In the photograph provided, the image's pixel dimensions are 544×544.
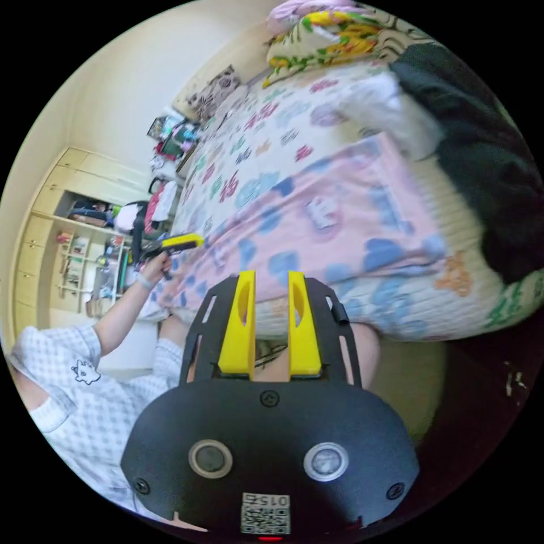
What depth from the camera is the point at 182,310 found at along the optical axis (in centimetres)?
53.4

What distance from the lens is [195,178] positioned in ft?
2.607

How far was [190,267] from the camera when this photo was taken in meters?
0.481

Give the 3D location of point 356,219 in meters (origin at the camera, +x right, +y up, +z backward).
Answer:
(0.110, 0.075, -0.188)

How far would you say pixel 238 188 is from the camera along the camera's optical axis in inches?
15.75

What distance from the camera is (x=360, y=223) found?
0.184 meters

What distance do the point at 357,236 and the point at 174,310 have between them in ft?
2.204

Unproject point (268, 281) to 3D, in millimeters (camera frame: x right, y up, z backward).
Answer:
(-8, -9, -269)

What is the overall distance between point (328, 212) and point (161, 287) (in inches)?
27.72

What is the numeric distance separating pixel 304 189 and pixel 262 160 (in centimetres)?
21.5

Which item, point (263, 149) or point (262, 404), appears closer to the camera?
point (262, 404)

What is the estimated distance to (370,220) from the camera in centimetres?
17.3

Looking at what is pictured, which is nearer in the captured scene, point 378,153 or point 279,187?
point 378,153

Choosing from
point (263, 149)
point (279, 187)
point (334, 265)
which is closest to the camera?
point (334, 265)

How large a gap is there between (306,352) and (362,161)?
26.3 centimetres

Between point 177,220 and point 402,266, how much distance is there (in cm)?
102.7

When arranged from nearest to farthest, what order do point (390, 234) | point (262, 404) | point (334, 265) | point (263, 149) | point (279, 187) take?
point (262, 404)
point (390, 234)
point (334, 265)
point (279, 187)
point (263, 149)

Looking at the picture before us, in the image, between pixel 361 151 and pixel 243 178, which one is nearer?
pixel 361 151

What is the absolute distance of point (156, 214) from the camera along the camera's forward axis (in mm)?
1179

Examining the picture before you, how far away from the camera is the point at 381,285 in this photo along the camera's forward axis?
0.163 m

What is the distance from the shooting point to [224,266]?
0.356 meters

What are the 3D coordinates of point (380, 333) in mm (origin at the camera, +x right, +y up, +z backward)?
(146, -78, -180)

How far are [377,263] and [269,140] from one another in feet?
1.461
